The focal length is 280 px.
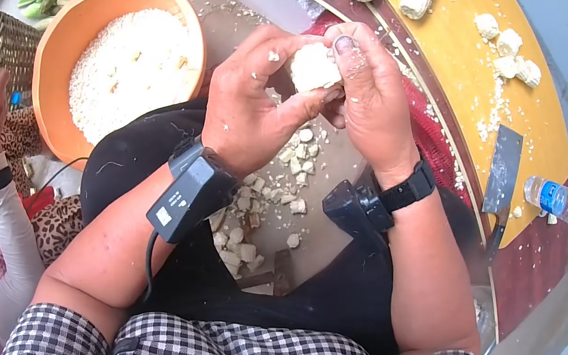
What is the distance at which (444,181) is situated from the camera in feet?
1.668

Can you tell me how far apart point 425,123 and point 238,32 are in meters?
0.537

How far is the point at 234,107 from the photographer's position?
0.183 m

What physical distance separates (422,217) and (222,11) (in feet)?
2.475

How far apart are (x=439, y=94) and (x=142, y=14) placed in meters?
0.771

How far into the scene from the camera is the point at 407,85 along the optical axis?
0.459m

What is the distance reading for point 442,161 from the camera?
19.37 inches

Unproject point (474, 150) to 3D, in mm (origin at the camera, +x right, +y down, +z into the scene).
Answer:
(378, -60, 456)

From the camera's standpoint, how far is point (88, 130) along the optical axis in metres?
0.641

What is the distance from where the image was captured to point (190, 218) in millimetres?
177

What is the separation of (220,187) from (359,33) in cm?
15.8

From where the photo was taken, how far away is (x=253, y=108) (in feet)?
0.616

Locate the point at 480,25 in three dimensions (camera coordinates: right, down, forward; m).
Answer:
(0.418, -0.321, 0.405)

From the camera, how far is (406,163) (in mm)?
208

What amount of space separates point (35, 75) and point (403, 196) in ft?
2.879

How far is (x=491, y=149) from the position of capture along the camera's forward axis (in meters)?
0.453

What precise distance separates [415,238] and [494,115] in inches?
17.19

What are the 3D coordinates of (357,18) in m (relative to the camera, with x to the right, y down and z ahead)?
(0.138, -0.287, 0.430)
